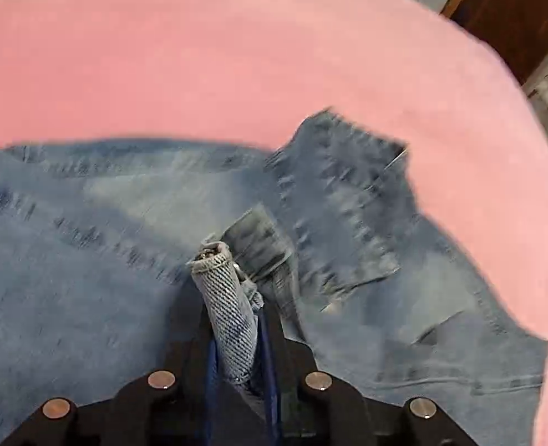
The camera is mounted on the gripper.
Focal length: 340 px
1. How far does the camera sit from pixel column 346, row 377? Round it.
Close to 9 inches.
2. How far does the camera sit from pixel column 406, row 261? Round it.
Close to 12 inches.
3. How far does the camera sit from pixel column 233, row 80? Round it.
Close to 15 inches.
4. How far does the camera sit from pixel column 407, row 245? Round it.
Close to 12 inches.
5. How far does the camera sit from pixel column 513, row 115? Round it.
Close to 30 inches.
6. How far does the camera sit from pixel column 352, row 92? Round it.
Close to 18 inches.
